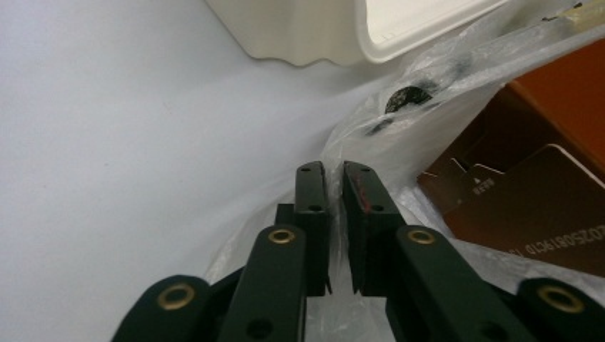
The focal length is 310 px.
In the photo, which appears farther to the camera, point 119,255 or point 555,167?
point 119,255

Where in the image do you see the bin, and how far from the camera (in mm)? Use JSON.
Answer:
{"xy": [307, 36], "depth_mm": 124}

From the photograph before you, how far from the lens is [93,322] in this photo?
0.093m

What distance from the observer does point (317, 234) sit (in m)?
0.073

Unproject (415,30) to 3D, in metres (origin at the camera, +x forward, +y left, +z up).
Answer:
(0.121, -0.044, 0.055)

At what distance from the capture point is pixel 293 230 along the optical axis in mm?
69

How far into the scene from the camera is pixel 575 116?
6.9cm

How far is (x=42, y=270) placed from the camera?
0.100 metres

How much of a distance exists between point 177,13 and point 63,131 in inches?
3.16

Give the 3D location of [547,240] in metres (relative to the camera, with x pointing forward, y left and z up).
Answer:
(0.071, -0.057, -0.016)

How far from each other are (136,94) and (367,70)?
0.104 metres

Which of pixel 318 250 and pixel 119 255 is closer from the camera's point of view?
pixel 318 250

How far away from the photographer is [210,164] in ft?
0.391

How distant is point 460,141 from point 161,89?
0.393 feet

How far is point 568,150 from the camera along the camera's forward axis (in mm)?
68

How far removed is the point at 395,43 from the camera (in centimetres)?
11.9

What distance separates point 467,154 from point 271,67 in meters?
0.095

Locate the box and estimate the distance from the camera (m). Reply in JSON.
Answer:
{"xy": [527, 193], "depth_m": 0.078}

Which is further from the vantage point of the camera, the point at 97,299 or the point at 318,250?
the point at 97,299
